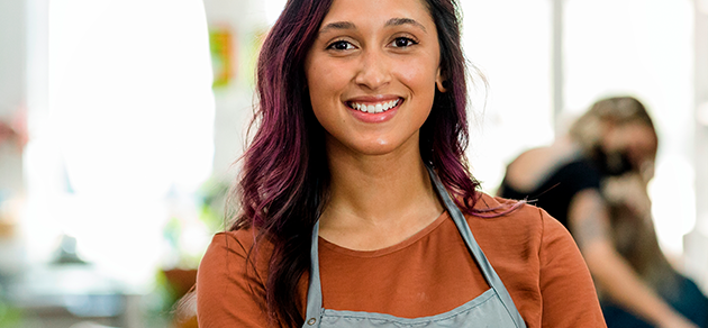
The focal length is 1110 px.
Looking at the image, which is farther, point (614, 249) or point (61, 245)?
point (61, 245)

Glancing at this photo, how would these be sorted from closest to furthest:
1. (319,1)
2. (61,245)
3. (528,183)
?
(319,1)
(528,183)
(61,245)

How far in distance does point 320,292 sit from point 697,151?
5709 mm

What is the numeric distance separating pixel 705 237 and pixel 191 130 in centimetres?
313

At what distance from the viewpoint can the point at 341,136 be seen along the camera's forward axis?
4.41 ft

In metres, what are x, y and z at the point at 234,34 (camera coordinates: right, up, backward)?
(-0.69, 0.75, -6.46)

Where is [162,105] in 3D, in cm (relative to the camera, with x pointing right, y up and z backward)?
(-115, 35, -669)

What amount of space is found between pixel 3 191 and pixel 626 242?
392 centimetres

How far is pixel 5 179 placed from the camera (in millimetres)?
6397

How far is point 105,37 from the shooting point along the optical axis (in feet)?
22.0

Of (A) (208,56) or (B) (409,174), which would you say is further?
(A) (208,56)

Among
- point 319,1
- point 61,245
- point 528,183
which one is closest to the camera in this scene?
point 319,1

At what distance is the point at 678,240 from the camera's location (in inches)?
271

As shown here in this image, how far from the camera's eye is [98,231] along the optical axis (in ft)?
21.5

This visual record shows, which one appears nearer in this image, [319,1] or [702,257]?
[319,1]

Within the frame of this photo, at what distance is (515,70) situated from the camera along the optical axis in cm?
695

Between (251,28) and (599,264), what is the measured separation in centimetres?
344

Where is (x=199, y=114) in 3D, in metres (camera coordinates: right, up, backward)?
(-0.93, 0.30, -6.70)

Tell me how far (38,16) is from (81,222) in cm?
125

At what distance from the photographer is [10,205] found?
635 centimetres

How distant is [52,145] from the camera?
6533 millimetres

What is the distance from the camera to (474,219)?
1420mm

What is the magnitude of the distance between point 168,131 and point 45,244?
973 millimetres
